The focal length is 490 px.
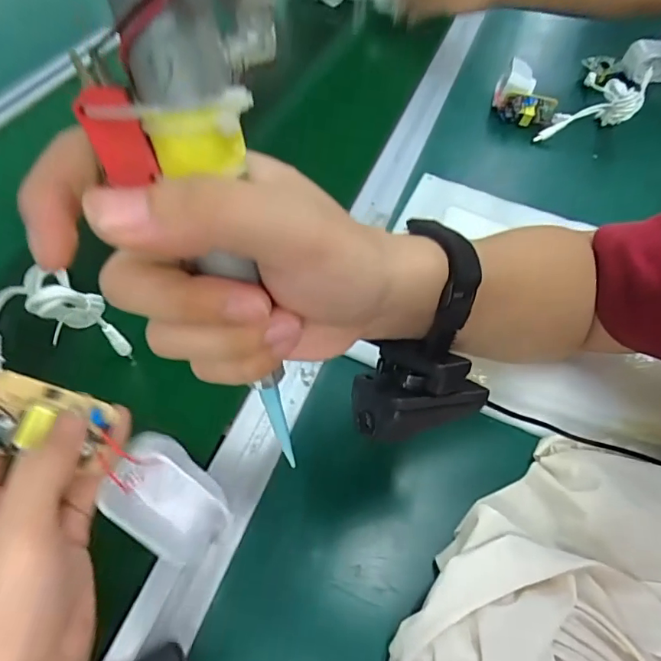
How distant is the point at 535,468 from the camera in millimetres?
327

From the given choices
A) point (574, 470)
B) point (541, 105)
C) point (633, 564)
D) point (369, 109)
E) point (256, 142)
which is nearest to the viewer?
point (633, 564)

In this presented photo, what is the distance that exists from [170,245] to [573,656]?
0.266m

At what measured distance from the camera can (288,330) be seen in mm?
168

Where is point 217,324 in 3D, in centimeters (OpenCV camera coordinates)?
(-3.7, -0.2, 16.2)

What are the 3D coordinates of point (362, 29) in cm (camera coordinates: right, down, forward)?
(5.3, -50.3, 81.4)

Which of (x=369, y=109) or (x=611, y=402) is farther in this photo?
(x=369, y=109)

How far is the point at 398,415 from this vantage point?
21.6cm

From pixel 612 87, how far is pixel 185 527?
676 mm

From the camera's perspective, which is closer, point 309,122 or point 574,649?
point 574,649

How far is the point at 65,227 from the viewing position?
0.462ft

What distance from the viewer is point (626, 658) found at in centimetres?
24.0

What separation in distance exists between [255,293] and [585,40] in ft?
2.536

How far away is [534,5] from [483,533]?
0.746 m

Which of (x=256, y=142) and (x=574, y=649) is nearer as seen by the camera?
(x=574, y=649)

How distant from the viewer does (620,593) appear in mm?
265

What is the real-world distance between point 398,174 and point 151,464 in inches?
15.79

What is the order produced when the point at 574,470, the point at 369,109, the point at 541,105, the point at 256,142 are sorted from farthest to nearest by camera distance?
the point at 256,142 → the point at 369,109 → the point at 541,105 → the point at 574,470

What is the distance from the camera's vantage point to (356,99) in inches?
38.97

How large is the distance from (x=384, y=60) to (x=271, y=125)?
302mm

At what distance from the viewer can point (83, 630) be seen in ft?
0.691

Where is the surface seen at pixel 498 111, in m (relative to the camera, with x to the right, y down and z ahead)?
(0.211, -0.276, 0.613)

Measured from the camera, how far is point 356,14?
807 millimetres
